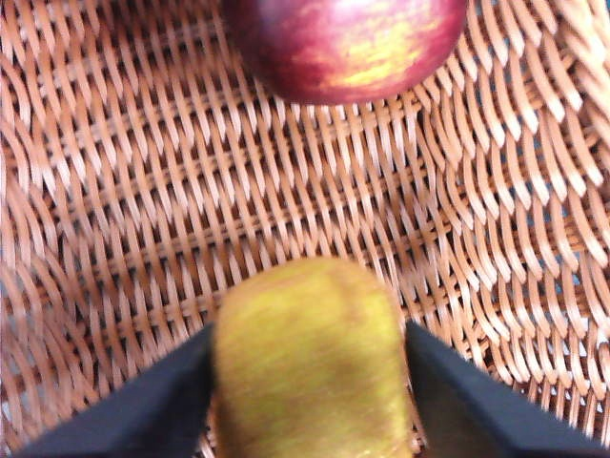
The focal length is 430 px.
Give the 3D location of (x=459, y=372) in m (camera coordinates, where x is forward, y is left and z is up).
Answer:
(0.090, -0.031, -0.030)

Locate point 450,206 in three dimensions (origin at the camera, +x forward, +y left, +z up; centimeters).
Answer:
(15.3, -4.9, 0.8)

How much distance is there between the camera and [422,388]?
0.10 metres

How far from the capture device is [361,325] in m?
0.10

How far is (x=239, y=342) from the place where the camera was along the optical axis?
10.1cm

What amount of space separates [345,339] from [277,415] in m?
0.02

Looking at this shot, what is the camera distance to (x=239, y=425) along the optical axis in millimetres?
100

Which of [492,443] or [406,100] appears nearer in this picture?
[492,443]

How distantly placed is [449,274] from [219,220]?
0.09 metres

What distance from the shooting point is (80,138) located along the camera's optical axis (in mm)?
145

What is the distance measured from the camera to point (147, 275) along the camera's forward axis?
145 mm

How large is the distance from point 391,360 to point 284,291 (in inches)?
1.20

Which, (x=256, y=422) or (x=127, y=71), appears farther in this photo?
(x=127, y=71)

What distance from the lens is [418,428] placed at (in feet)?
0.47

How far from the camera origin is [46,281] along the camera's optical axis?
13.6 centimetres

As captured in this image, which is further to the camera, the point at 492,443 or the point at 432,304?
the point at 432,304

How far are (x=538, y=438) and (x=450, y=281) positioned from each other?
0.09 m

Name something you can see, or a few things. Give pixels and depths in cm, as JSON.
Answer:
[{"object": "red-yellow apple", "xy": [347, 43], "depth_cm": 10.6}]
